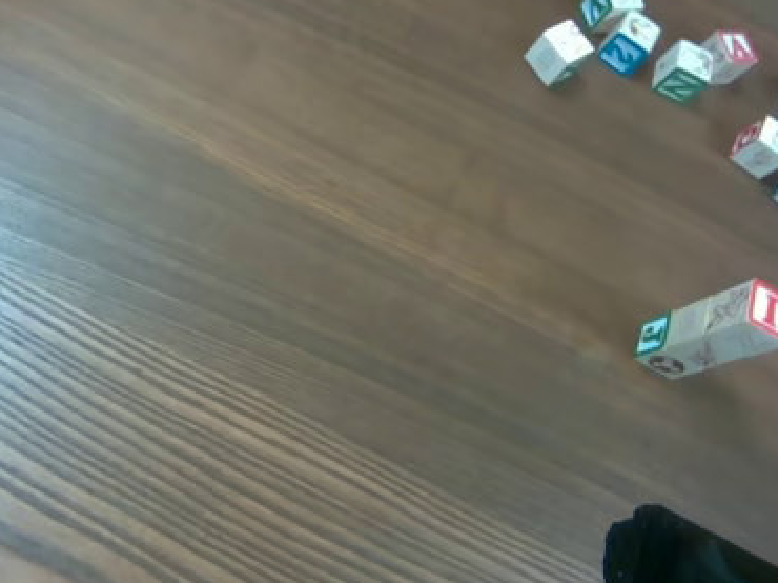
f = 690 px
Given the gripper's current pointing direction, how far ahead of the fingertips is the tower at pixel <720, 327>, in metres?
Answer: 0.269 m more.
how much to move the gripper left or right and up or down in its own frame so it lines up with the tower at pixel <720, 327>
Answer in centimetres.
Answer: It's 23.9 cm right and 11.0 cm down.
